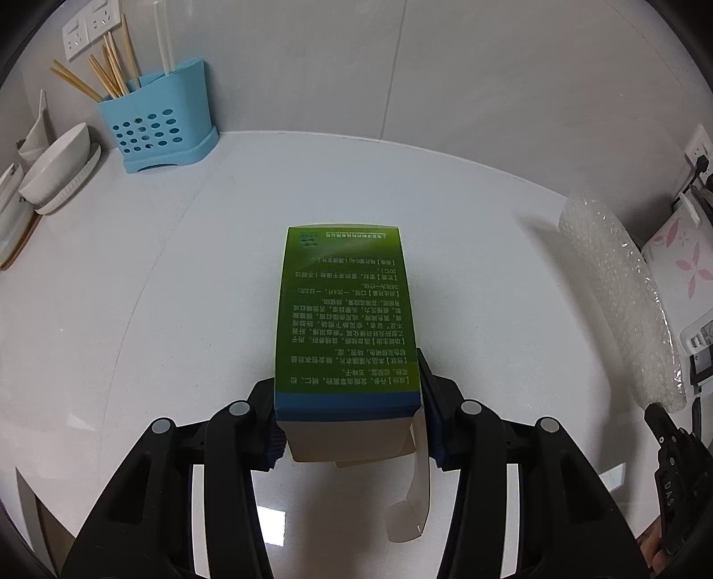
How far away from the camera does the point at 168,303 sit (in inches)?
7.30

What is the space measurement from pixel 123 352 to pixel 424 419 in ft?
0.726

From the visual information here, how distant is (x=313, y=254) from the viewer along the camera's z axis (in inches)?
3.87

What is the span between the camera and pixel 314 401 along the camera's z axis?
0.076 meters

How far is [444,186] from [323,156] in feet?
0.488

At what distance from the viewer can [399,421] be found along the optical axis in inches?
3.17

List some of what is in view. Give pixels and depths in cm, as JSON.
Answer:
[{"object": "green carton", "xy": [346, 312], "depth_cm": 9.0}, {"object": "wall", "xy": [401, 67], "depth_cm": 23.7}, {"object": "blue utensil holder", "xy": [156, 129], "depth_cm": 23.1}, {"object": "white counter", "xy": [156, 290], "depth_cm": 19.1}]

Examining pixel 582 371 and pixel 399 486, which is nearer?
pixel 399 486

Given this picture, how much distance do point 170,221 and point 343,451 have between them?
10.60 inches

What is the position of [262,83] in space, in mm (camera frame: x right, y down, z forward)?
(-116, -267, 259)

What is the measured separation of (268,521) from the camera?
0.118 metres

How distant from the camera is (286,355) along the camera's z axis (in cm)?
8.1

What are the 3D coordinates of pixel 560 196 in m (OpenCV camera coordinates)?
(0.348, -0.162, 0.344)

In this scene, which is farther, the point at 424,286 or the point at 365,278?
the point at 424,286

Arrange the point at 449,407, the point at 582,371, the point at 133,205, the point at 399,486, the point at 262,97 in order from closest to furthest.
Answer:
the point at 449,407 → the point at 399,486 → the point at 582,371 → the point at 133,205 → the point at 262,97

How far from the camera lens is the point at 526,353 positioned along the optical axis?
195 millimetres

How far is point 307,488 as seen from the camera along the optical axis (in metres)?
0.133

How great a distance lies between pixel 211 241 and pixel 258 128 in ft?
0.692
